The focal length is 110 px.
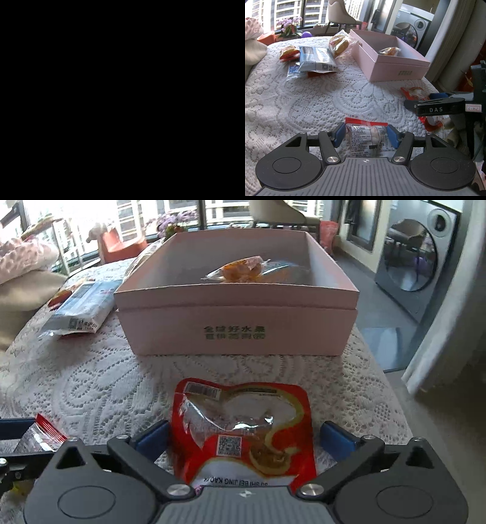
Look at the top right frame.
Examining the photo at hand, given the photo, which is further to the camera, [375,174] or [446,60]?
[446,60]

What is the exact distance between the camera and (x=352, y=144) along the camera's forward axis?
12.7cm

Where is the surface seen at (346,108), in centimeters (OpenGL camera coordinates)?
(-3.1, -1.6, -18.7)

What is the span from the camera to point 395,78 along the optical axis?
0.901ft

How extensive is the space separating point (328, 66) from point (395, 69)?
149 mm

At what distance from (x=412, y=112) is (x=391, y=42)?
0.311 meters

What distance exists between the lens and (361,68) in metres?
0.274

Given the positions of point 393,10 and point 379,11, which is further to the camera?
point 379,11

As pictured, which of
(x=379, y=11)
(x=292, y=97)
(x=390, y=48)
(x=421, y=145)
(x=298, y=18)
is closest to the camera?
(x=421, y=145)

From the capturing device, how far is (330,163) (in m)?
0.058

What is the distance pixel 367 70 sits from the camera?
24.7cm

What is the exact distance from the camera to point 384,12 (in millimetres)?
1650

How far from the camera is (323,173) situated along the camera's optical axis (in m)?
0.048

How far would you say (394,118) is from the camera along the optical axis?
198mm

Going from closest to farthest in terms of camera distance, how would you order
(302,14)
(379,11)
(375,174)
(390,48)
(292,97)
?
(375,174) < (292,97) < (390,48) < (302,14) < (379,11)

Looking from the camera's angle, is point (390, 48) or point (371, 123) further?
point (390, 48)

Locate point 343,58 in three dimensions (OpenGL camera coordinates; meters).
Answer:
(-0.061, 0.114, -0.297)

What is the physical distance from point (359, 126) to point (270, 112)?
0.490 feet

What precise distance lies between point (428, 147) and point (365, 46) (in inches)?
9.58

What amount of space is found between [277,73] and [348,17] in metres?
1.559

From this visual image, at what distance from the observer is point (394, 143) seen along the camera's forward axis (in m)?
0.104

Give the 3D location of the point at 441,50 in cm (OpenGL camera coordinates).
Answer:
(67.7, 44.3, -76.9)

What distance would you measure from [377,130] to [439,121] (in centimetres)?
15.8
